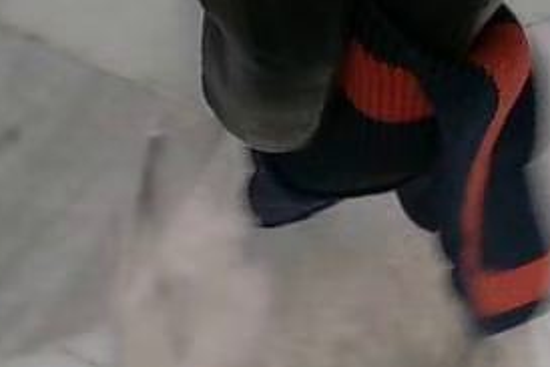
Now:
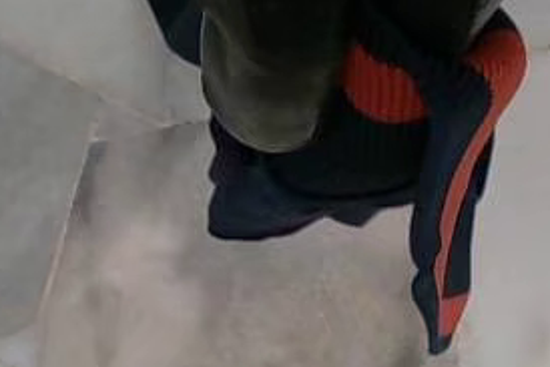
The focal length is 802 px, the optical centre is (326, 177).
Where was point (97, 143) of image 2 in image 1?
[155, 136]
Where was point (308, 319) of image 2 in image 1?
[376, 294]
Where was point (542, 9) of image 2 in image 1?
out of view
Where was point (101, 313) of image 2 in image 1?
[172, 303]
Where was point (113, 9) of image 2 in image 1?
[160, 2]
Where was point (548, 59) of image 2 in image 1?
out of view
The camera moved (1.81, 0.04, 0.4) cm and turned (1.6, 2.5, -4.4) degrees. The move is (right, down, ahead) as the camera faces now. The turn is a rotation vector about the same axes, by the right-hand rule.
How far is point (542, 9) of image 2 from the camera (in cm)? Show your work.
In image 1: out of view, so can't triangulate
Depth ≈ 58.6 cm
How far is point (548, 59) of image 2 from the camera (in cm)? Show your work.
In image 1: out of view, so can't triangulate
Depth ≈ 59.0 cm
